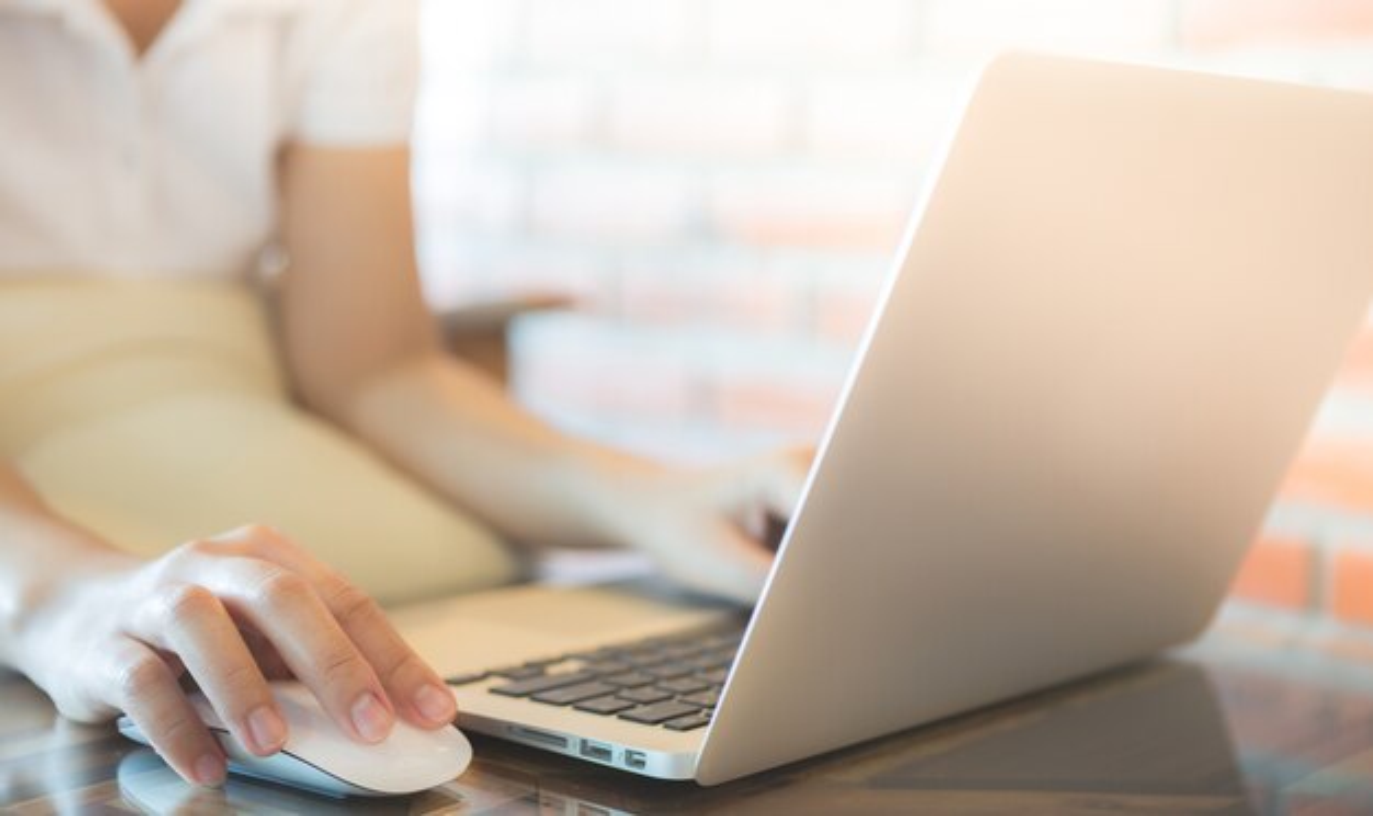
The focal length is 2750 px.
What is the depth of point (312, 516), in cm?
111.6
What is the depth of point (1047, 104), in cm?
77.7
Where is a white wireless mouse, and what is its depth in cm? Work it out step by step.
Pixel: (338, 753)
Opposite edges: (119, 722), (466, 766)
Size in pixels = √((466 - 119)² + (766 - 722)²) = 350 px
Actual size ≈ 10.3 cm
Depth = focal length · actual size / size in pixels = 2750 · 10.3 / 350 = 80.9 cm
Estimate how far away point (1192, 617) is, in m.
1.04
